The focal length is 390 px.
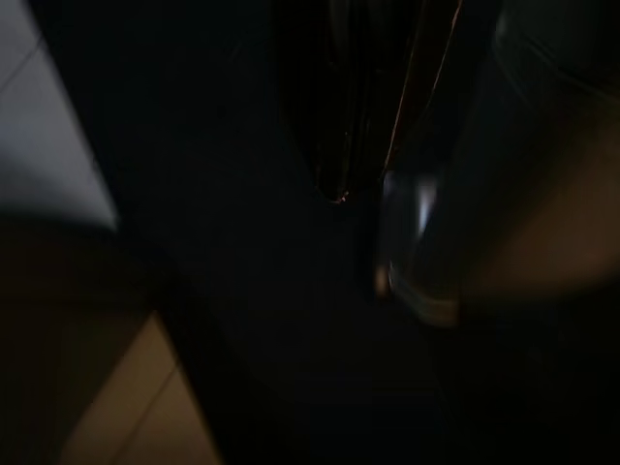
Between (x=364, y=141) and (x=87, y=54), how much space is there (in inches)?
41.77

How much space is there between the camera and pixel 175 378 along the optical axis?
0.81 m

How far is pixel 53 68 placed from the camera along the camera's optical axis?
88.2 cm

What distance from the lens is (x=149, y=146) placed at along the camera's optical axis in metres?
0.84

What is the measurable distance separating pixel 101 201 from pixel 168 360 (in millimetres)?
378

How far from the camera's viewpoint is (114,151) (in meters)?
0.83

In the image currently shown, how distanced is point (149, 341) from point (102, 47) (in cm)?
69.5

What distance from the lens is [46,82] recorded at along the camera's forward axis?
2.882 feet

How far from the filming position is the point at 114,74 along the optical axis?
34.22 inches

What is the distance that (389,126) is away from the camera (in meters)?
0.07

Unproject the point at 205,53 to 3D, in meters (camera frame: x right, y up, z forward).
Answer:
(-0.243, 0.427, 0.873)

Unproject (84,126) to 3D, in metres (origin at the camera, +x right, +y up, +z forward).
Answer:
(-0.508, 0.252, 0.846)

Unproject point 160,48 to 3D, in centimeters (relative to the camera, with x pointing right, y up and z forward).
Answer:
(-35.1, 44.2, 87.7)

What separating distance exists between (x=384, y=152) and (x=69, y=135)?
3.210 ft

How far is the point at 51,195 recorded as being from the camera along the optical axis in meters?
0.84

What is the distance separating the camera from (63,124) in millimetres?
857

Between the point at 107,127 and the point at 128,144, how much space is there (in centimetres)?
6.1
